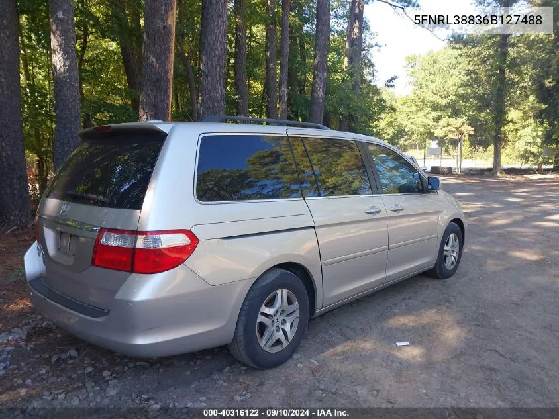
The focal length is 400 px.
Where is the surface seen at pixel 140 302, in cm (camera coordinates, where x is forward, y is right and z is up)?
(237, -83, -55)

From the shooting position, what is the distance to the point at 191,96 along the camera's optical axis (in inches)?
576

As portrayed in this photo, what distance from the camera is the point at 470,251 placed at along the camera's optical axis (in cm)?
673

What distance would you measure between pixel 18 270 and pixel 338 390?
4606 mm

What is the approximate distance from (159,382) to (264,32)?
18.3m

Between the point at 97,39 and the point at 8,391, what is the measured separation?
500 inches

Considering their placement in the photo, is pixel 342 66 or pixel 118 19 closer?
pixel 118 19

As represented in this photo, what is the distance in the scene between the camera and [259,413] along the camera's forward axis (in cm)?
256

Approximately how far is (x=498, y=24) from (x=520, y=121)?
37.1ft

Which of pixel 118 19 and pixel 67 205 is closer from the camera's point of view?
pixel 67 205

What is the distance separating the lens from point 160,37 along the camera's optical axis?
20.9ft

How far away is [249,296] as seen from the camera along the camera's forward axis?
285 cm

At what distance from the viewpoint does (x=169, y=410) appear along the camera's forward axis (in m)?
2.59

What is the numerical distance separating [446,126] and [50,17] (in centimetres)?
4612

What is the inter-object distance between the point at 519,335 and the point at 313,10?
18833 mm

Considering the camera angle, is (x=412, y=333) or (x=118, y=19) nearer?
(x=412, y=333)

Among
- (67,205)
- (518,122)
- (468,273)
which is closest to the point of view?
(67,205)

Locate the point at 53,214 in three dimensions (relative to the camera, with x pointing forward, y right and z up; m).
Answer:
(2.98, -1.70, -0.04)

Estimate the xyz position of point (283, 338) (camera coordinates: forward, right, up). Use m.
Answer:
(3.11, 0.03, -1.01)

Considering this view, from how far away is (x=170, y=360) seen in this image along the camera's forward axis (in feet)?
10.5

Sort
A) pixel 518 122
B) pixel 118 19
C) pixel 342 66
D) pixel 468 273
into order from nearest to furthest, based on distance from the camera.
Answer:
pixel 468 273
pixel 118 19
pixel 342 66
pixel 518 122

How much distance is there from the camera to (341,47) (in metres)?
22.7

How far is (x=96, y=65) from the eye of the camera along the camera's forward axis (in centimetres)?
1350
